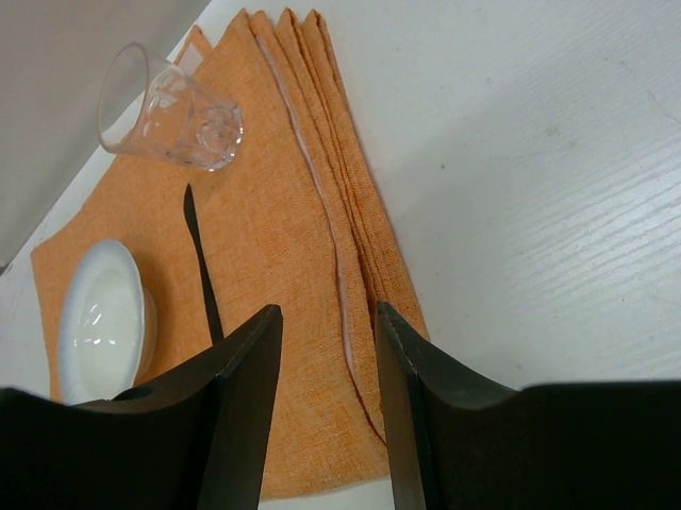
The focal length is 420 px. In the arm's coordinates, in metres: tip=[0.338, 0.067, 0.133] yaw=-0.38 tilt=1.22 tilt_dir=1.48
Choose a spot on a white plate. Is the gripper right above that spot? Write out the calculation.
White plate: pixel (108, 326)
Spot straight below the gripper: (455, 329)
Error right in the image ≈ -0.366 m
Error up in the image ≈ 0.022 m
Image right, in the arm's axes = (cos(yaw), sin(yaw)) = (cos(-0.38), sin(-0.38)) = (0.929, -0.371)
Image up, in the arm's axes = (-sin(yaw), cos(yaw)) = (0.371, 0.929)
Move = error right × image right + error up × image up = -0.366 × (0.929, -0.371) + 0.022 × (0.371, 0.929) = (-0.332, 0.156) m
New position = tip + move = (0.338, 0.067) + (-0.332, 0.156) = (0.006, 0.223) m
Distance to move = √((-0.332)² + 0.156²) = 0.367 m
Lined up (within 0.02 m)? 0.367 ≥ 0.02, so no
